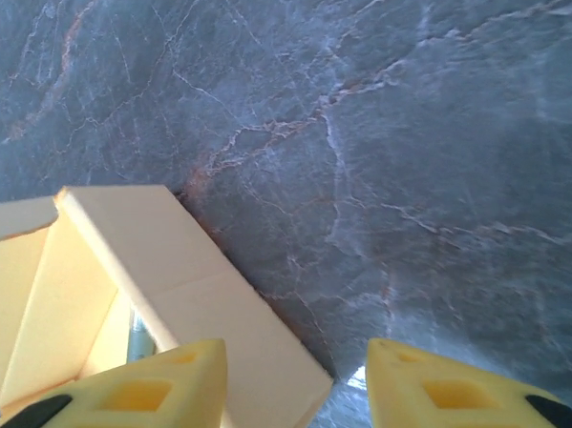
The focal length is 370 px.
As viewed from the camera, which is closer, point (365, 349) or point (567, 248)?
point (567, 248)

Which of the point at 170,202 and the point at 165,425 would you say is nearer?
the point at 165,425

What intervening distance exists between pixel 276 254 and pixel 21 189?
8.02 inches

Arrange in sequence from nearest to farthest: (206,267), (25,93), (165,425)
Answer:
1. (165,425)
2. (206,267)
3. (25,93)

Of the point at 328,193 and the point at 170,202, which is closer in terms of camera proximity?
the point at 328,193

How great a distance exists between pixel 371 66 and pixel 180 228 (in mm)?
88

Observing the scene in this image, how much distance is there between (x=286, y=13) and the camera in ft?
0.39

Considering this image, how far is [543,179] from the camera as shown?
0.277ft

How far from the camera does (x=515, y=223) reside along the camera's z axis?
89mm

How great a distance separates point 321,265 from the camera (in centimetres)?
12.2

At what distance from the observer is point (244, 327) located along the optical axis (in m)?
0.12

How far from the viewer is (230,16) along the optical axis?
0.13 meters

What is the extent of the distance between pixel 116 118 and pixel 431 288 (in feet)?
0.51

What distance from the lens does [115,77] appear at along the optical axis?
0.566 ft

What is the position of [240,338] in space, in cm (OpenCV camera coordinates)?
(-1.4, 3.9, 11.6)

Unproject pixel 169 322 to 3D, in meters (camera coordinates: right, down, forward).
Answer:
(-0.033, 0.031, 0.107)

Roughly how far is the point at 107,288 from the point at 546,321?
166 millimetres

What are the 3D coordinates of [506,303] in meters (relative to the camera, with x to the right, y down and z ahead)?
(0.056, 0.023, 0.092)

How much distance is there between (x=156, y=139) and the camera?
161 mm

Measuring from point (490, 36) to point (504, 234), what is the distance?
48 millimetres

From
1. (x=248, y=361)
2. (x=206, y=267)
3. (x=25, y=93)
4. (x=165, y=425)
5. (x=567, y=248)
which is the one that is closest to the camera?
(x=165, y=425)

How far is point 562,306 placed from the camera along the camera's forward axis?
0.09 meters

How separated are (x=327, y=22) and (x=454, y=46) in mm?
38
